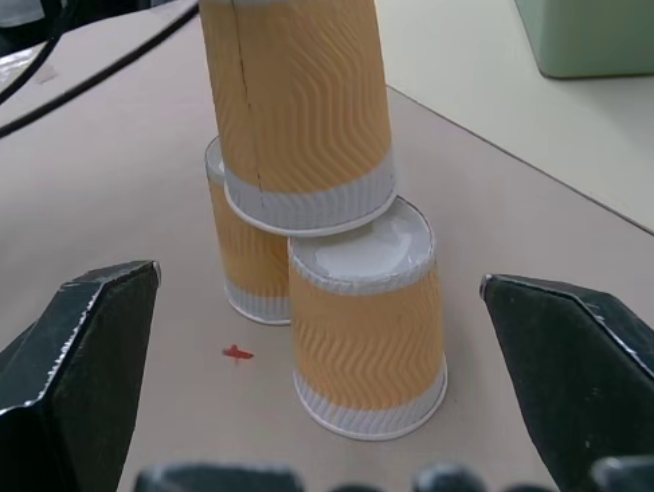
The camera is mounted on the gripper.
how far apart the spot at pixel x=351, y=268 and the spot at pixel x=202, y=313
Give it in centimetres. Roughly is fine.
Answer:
13 cm or so.
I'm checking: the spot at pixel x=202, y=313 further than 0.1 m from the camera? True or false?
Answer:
true
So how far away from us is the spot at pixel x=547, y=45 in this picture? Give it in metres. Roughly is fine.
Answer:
Estimated at 0.40 m.
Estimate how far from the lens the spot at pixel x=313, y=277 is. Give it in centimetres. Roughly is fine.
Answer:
Estimated at 19 cm.
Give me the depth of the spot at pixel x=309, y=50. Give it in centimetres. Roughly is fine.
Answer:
Close to 16 cm.
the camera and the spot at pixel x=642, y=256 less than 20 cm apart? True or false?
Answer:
false
